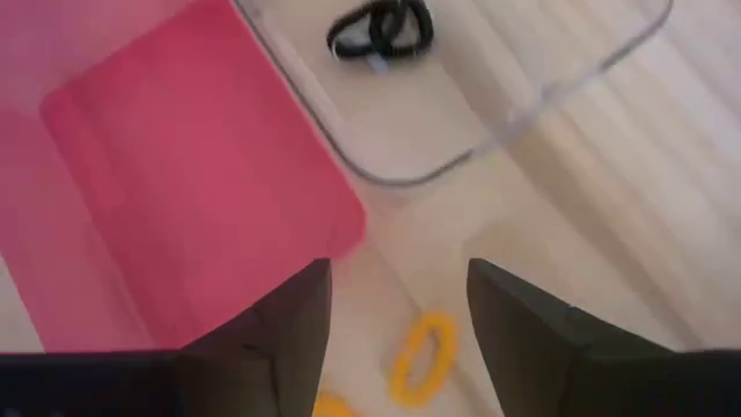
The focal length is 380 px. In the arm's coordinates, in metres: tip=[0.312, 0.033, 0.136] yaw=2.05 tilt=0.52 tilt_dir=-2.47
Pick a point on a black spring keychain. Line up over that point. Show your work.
Black spring keychain: at (359, 50)
Where the gripper would land: (406, 271)
Error right in the image ≈ -0.032 m
Error up in the image ≈ 0.159 m
Image right, in the arm's axes = (cos(yaw), sin(yaw)) = (cos(2.05), sin(2.05)) = (-0.461, 0.887)
Image up, in the arm's axes = (-sin(yaw), cos(yaw)) = (-0.887, -0.461)
Move = error right × image right + error up × image up = -0.032 × (-0.461, 0.887) + 0.159 × (-0.887, -0.461) = (-0.126, -0.102) m
New position = tip + move = (0.312, 0.033) + (-0.126, -0.102) = (0.186, -0.069) m
Distance to move = √((-0.126)² + (-0.102)²) = 0.162 m
Lined up to begin with (within 0.02 m)? 0.162 ≥ 0.02, so no
